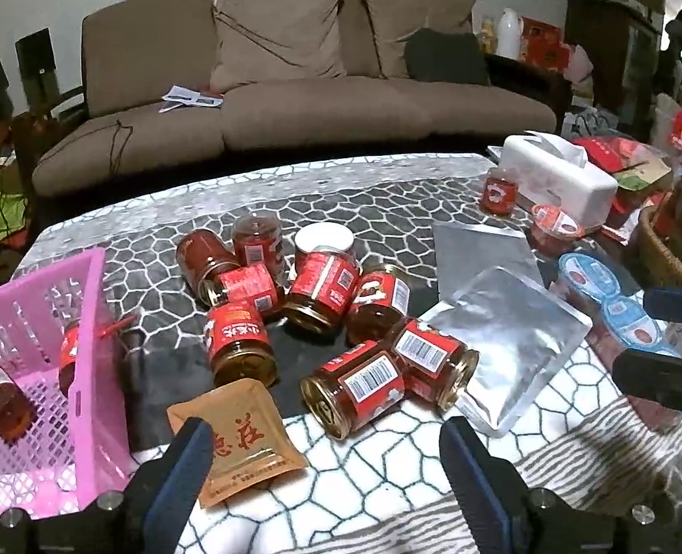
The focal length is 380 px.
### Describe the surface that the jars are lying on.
The jars are on a table covered with a black, white and grey cloth with a cracked-stone pattern.

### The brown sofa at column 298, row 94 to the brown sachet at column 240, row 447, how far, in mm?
966 millimeters

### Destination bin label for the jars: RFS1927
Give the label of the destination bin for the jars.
RFS1927

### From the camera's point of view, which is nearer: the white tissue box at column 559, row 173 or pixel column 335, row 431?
pixel column 335, row 431

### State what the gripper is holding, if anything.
Nothing, it looks empty.

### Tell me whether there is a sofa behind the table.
Yes, there is.

